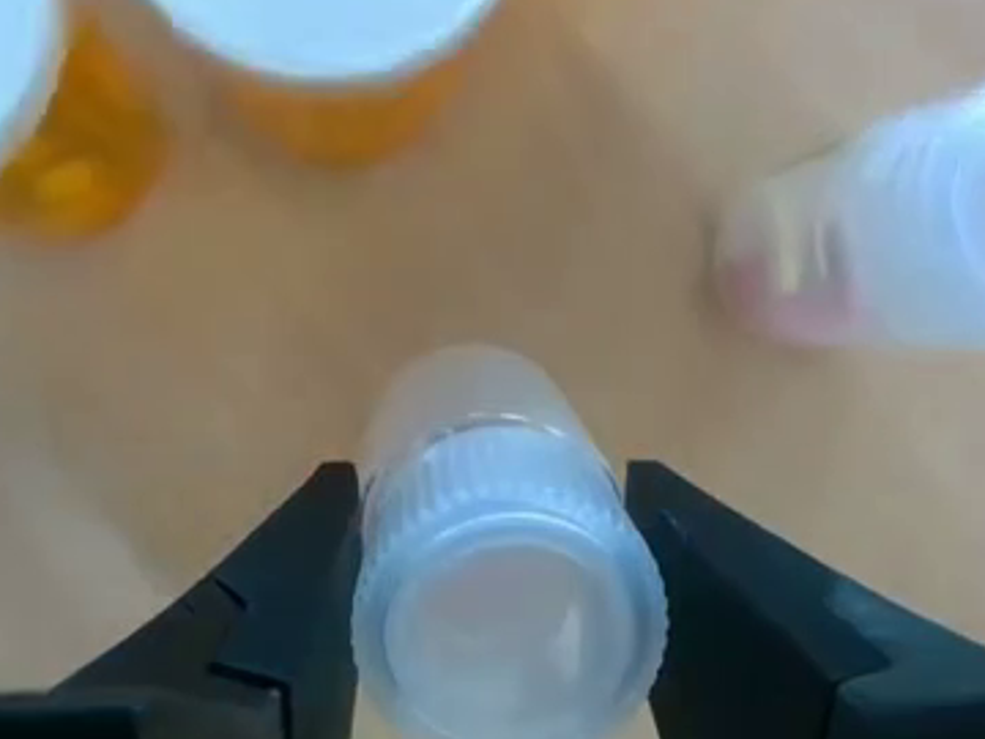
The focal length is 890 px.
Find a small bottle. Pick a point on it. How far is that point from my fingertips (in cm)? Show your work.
Where the fingertips would meet: pixel (519, 517), depth ~ 10.9 cm
Small bottle: pixel (510, 598), depth ~ 8.0 cm
Forward = object depth - fingertip depth = 8.0 - 10.9 = -2.9 cm
Right of the fingertips ~ -0.4 cm
Down from the fingertips ~ 0.2 cm
Straight-line distance = sqrt(forward**2 + right**2 + down**2) = sqrt((-2.9)**2 + (-0.4)**2 + 0.2**2) = 2.9 cm
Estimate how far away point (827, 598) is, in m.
0.07
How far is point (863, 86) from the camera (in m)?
0.17
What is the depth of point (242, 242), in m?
0.16
